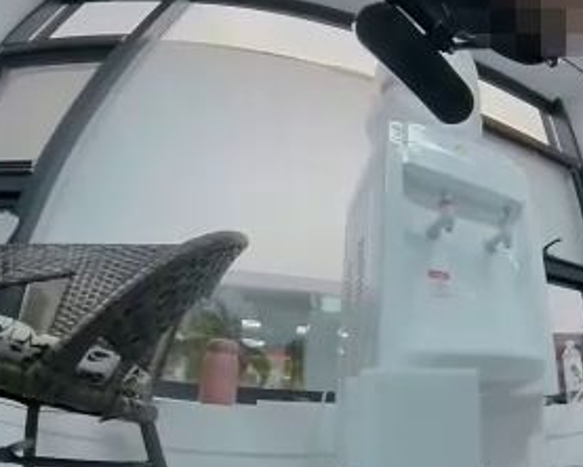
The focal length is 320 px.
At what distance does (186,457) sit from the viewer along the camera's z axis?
1.672ft

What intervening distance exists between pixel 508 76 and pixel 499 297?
2.257 m

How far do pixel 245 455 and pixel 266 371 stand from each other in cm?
43.6

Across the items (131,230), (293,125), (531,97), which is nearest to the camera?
(131,230)

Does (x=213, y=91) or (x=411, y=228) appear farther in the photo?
(x=213, y=91)

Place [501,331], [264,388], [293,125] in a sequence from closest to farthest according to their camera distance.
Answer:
[501,331] < [264,388] < [293,125]

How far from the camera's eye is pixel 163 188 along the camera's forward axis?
121.6 cm

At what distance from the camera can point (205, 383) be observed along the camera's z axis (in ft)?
2.056

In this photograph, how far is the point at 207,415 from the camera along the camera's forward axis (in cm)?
55.3

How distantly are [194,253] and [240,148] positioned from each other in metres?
1.085

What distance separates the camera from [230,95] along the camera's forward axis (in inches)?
57.58

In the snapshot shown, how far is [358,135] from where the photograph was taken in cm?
141.7

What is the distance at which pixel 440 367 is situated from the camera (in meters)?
0.300

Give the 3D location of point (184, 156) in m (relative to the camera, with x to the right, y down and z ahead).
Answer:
(-0.406, -0.291, 1.286)

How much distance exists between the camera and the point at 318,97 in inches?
59.50

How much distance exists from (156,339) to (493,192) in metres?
0.508

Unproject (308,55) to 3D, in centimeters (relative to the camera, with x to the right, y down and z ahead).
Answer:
(3.7, -92.6, 167.8)

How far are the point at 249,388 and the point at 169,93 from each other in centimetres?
124.8

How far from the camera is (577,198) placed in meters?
1.405

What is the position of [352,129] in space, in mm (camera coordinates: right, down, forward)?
(249, -470, 1435)

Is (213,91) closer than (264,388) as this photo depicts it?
No

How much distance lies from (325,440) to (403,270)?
39.0 centimetres

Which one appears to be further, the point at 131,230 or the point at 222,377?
the point at 131,230
